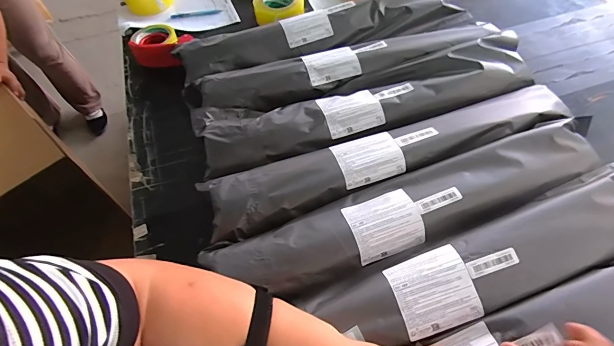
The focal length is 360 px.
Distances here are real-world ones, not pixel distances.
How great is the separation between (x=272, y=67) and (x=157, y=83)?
30.8 cm

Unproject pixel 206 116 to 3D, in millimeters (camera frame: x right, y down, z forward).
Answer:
(-183, -103, 644)

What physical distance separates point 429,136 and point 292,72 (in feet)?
0.921

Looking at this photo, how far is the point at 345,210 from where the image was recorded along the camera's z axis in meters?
0.514

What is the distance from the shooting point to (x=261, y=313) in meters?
0.369

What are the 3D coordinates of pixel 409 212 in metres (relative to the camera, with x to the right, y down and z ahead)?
(0.144, 0.056, 0.499)

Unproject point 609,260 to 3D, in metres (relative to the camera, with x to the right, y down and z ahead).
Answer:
(0.396, 0.114, 0.466)

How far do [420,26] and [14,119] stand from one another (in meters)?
1.327

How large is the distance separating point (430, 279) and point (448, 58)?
42.0 centimetres

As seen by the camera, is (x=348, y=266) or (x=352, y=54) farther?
(x=352, y=54)

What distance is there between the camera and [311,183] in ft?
1.753

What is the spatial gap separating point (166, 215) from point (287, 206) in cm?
23.8

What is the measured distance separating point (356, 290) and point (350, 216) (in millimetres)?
102

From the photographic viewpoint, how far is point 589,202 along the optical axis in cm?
49.0

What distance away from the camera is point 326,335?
1.219 feet

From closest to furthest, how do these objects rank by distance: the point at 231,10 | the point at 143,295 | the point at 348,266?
the point at 143,295 < the point at 348,266 < the point at 231,10

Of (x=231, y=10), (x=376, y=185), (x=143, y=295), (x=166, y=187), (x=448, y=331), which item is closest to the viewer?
(x=143, y=295)

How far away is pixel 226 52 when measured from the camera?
0.741 meters

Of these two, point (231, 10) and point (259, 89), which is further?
point (231, 10)

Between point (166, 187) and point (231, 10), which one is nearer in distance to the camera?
point (166, 187)

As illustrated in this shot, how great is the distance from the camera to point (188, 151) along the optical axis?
0.684 metres

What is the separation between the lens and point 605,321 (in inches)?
16.29

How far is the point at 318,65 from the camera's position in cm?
67.6
